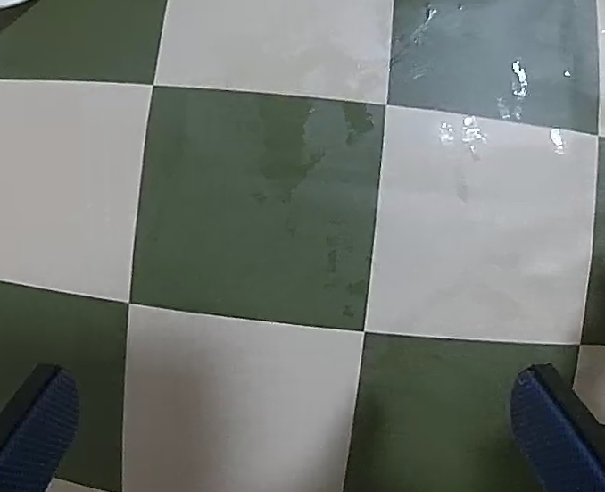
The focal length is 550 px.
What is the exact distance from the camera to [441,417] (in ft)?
0.598

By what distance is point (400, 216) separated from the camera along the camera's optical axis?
0.181 m

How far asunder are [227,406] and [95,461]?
5.8 centimetres

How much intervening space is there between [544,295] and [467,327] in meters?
0.031

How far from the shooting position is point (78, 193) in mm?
183

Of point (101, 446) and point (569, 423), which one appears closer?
point (569, 423)

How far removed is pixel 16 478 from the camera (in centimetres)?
7.9

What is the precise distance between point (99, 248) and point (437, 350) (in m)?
0.123

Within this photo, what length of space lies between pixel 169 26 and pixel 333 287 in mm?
109

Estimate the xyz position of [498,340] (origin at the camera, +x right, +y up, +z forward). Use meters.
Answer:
(0.068, -0.034, 0.181)

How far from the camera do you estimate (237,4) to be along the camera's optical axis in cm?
18.0

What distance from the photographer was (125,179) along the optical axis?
183mm

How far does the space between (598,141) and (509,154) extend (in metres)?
0.038

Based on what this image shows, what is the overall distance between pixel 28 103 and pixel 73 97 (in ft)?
0.065

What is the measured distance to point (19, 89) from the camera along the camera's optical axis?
18.2 centimetres

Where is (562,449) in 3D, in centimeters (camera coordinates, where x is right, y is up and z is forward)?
(4.8, -3.8, 8.8)

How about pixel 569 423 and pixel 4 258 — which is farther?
pixel 4 258

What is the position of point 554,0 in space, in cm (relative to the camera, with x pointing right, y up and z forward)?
(9.7, 9.1, 17.7)

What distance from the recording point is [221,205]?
7.17 inches

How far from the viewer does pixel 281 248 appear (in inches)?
7.17

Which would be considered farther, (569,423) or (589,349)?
(589,349)
